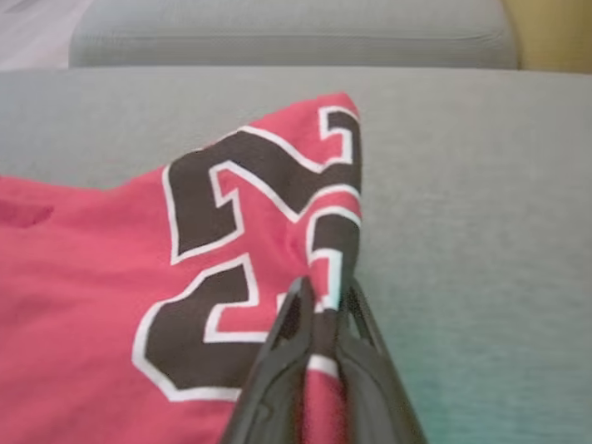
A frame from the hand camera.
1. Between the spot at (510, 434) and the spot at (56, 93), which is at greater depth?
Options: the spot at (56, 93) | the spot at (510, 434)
the spot at (56, 93)
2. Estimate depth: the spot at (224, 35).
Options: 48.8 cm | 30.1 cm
48.8 cm
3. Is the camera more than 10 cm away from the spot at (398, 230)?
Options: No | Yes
Yes
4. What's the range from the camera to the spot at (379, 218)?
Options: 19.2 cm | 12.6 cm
19.2 cm
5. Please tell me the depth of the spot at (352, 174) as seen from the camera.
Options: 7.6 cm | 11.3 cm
11.3 cm
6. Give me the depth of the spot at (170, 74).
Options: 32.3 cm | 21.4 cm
32.3 cm
